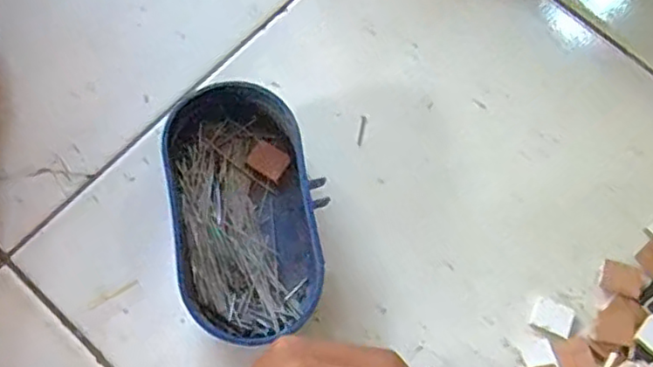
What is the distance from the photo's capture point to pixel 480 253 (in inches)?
16.65

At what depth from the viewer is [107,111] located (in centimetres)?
43.4

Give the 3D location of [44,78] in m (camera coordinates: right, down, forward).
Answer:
(-0.190, -0.071, 0.432)

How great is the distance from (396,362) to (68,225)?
23.1 cm

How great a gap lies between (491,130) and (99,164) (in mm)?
265

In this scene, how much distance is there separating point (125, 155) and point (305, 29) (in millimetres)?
156

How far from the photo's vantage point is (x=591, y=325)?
0.40m

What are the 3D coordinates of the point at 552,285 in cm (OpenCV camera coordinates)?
(14.5, 6.5, 41.2)

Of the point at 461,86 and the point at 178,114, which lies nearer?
the point at 178,114

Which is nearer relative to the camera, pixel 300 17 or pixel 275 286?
pixel 275 286

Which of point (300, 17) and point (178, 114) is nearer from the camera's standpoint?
point (178, 114)

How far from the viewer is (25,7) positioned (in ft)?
1.49

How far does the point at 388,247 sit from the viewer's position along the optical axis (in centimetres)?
42.1

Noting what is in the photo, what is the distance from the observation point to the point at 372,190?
430 mm

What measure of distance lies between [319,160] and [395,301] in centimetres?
10.5

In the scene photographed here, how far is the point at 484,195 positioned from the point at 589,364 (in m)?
0.12

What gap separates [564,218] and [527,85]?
95 millimetres

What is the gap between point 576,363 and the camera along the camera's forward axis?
1.279 ft

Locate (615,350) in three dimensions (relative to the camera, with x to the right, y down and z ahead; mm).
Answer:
(176, 102, 391)

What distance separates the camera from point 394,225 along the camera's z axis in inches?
16.76

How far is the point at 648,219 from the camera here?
427 mm
